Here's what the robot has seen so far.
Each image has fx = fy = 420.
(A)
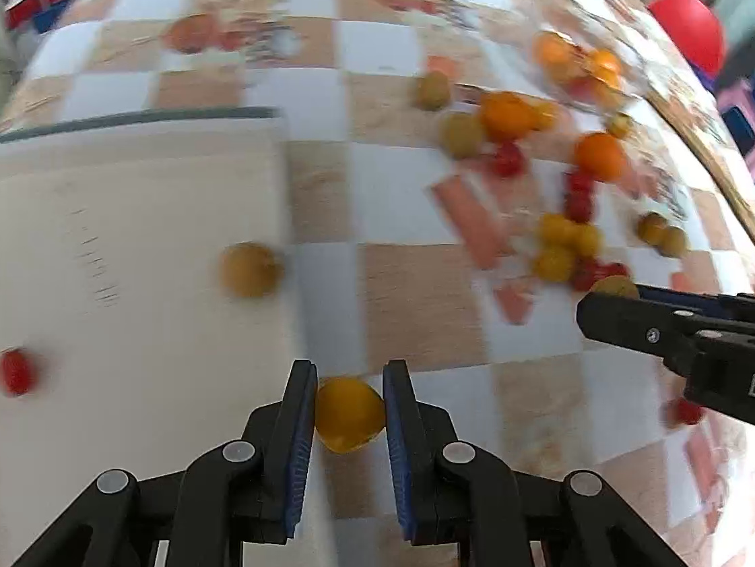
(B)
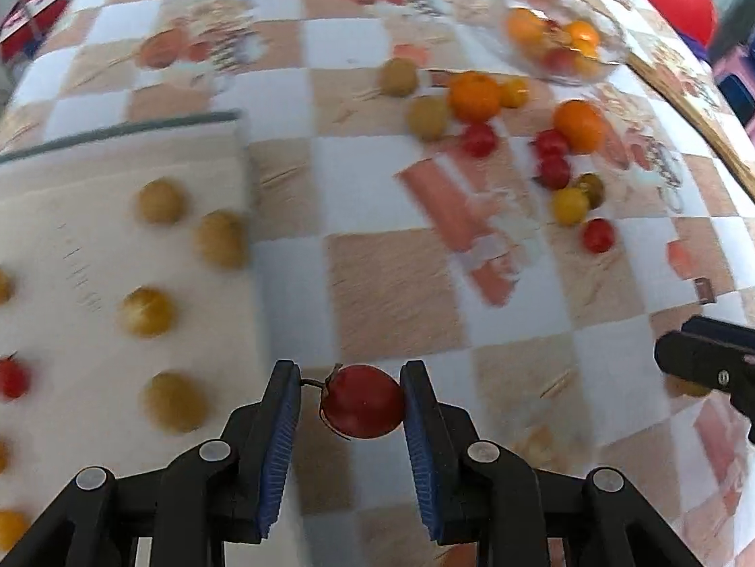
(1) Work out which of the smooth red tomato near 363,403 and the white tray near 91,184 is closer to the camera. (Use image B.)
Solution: The smooth red tomato.
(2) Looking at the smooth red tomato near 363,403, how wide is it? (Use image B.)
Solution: 25 mm.
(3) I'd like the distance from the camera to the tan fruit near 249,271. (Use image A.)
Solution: 170 mm.
